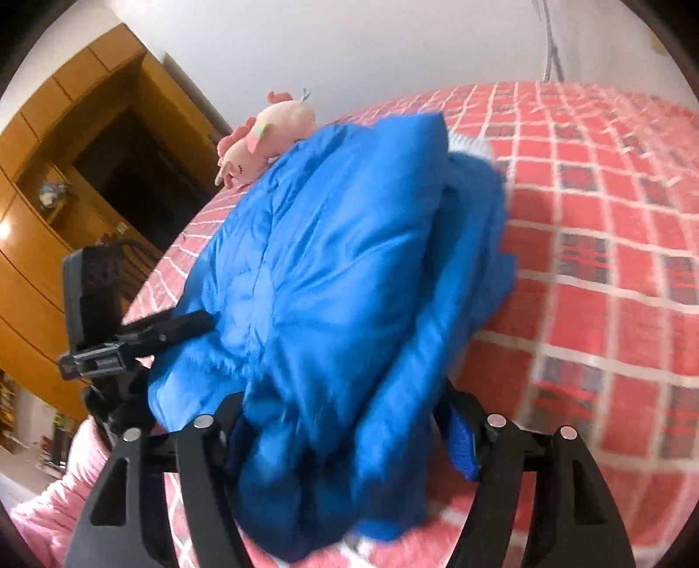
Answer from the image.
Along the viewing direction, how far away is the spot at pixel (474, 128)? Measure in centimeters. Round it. about 28 centimeters
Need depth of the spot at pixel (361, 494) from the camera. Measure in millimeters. about 74 millimeters
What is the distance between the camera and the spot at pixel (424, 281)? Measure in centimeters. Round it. about 9 centimeters
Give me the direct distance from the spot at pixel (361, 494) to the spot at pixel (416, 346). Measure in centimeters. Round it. about 5 centimeters
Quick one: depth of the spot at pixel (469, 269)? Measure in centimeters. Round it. about 9 centimeters
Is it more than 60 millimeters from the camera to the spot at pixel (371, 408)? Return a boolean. true
